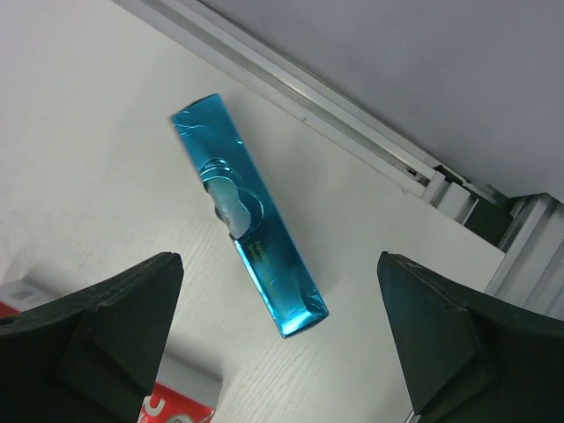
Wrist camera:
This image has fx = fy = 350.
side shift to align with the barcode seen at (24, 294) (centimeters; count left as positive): 20
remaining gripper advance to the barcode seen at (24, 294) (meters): 0.04
